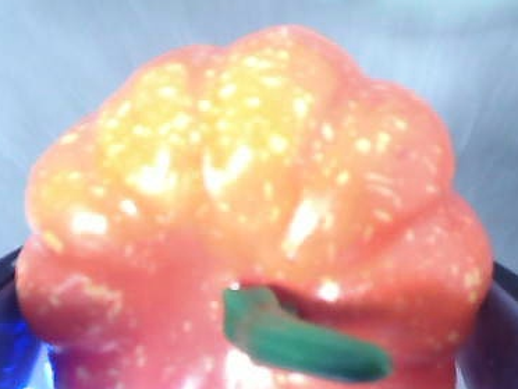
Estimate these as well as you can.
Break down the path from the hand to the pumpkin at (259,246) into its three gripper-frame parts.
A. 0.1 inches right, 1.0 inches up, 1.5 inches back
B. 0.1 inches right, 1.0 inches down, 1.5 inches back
A
